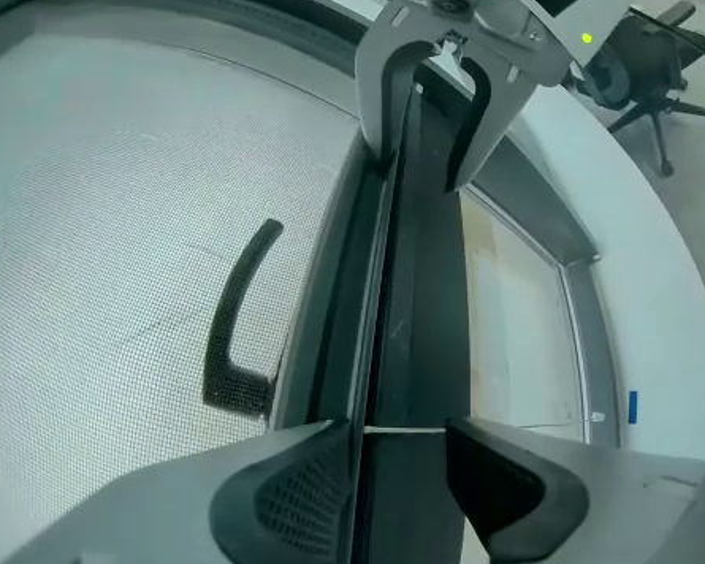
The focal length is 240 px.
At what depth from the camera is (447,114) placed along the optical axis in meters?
0.32

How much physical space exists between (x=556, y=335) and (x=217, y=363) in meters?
0.66

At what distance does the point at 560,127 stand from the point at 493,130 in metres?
1.17

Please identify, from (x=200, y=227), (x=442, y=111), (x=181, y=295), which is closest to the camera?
(x=181, y=295)

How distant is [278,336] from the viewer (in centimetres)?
17.0

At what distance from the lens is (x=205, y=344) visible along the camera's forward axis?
149 mm

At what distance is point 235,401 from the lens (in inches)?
5.07

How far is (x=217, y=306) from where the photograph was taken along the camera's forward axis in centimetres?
16.1

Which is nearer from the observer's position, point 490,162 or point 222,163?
point 222,163

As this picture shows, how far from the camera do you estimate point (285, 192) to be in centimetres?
22.7

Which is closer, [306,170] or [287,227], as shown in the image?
[287,227]

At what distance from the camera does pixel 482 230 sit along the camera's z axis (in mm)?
419

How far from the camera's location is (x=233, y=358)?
150mm

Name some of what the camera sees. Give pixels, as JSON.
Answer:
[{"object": "black office chair", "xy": [655, 72]}]

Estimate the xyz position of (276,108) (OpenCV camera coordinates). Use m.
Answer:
(-0.102, -0.220, 0.272)

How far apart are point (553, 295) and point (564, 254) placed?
13.9 cm

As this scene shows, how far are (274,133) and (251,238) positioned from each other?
0.14m

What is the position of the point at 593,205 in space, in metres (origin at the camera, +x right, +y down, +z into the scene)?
(0.774, -0.277, 0.537)
